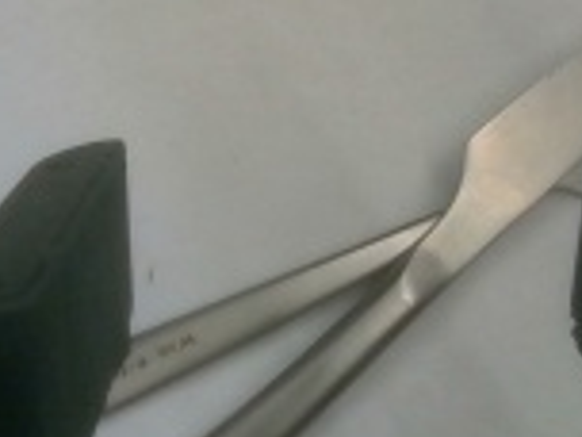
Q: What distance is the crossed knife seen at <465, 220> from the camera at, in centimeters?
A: about 18.8cm
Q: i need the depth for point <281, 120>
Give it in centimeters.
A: about 20.0cm
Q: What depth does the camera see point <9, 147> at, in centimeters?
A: about 19.3cm
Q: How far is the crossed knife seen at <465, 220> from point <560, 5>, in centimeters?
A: about 7.0cm
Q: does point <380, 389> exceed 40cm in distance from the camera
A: no
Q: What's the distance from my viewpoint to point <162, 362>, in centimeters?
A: about 18.0cm
